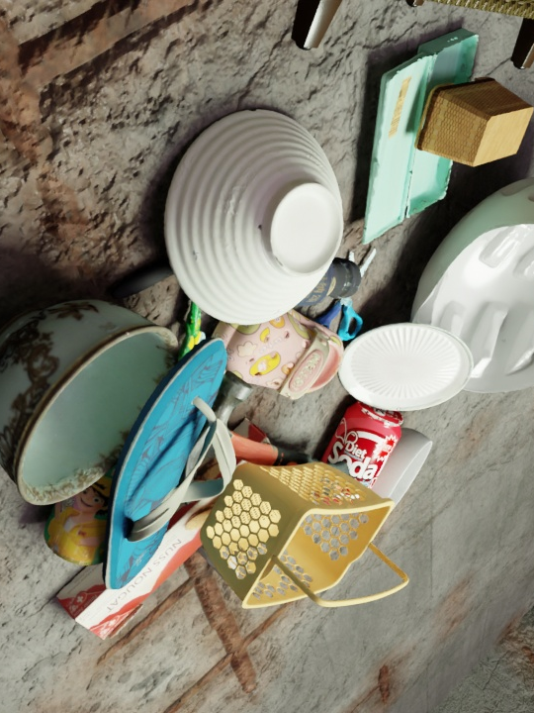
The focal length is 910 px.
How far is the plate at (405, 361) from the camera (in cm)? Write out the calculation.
Opposite edges: (338, 367), (472, 366)
Real size across the view ~ 15.7 cm
Size in the image = sqrt((472 - 338)**2 + (367 - 366)**2) = 134 px
Distance = focal length * real size / size in the image = 910 * 15.7 / 134 = 106.6 cm
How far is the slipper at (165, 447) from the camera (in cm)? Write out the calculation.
Opposite edges: (208, 339), (109, 588)
Real size across the view ~ 22.9 cm
Size in the image = sqrt((208 - 109)**2 + (588 - 339)**2) = 268 px
Distance = focal length * real size / size in the image = 910 * 22.9 / 268 = 77.8 cm
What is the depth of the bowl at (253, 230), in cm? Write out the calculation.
Opposite edges: (253, 110), (253, 324)
Real size across the view ~ 17.2 cm
Size in the image = 324 - 110 = 214 px
Distance = focal length * real size / size in the image = 910 * 17.2 / 214 = 73.1 cm
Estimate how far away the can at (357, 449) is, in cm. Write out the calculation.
Opposite edges: (398, 412), (359, 482)
Real size across the view ~ 10.2 cm
Size in the image = sqrt((398 - 359)**2 + (482 - 412)**2) = 80 px
Distance = focal length * real size / size in the image = 910 * 10.2 / 80 = 116.0 cm
